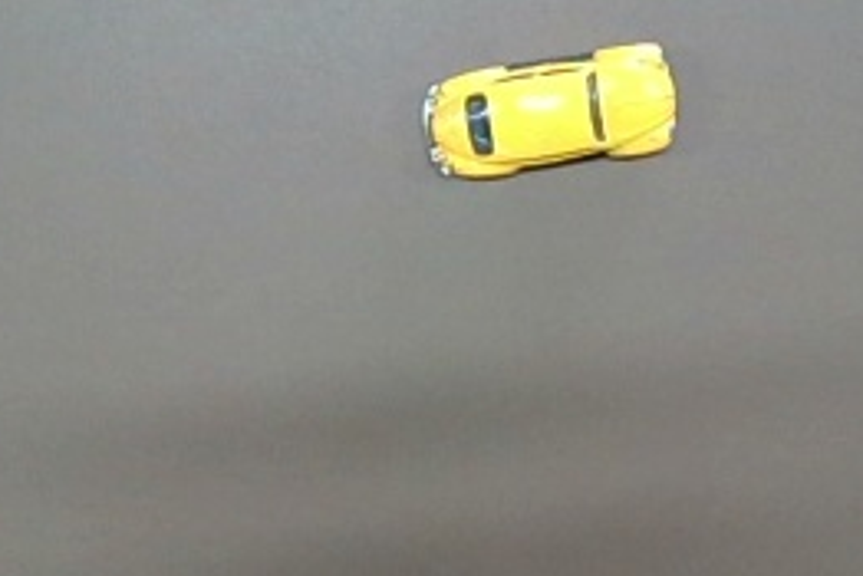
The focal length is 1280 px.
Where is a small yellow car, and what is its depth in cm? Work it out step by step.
Position in the image: (538, 113)
Opposite edges: (425, 135), (672, 94)
Apparent size = √((672 - 425)² + (135 - 94)²) = 250 px
Actual size ≈ 10.9 cm
Depth = focal length × actual size / apparent size = 1280 × 10.9 / 250 = 55.8 cm
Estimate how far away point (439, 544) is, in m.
0.607
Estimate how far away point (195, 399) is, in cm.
59.4
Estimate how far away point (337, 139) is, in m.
0.575
